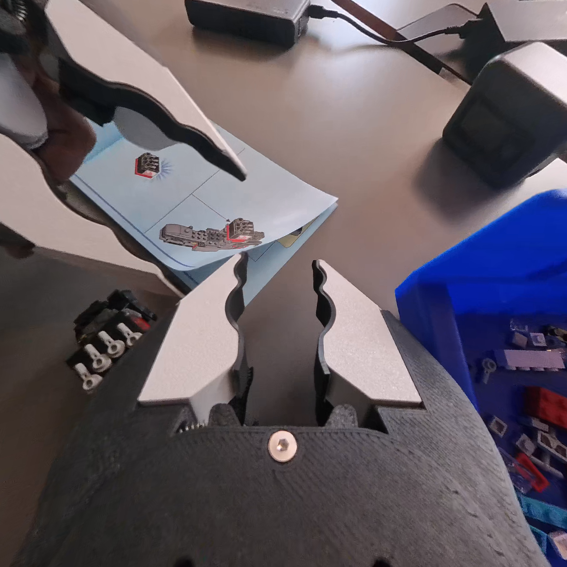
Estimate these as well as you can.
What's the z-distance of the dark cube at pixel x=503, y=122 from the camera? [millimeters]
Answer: 168 millimeters.
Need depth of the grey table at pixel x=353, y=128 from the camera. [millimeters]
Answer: 221 millimeters.
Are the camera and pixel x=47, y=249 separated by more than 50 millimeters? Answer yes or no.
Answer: Yes.
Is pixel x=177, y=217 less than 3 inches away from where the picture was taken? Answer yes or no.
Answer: No.
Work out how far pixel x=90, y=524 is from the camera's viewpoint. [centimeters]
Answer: 4.0 centimeters.
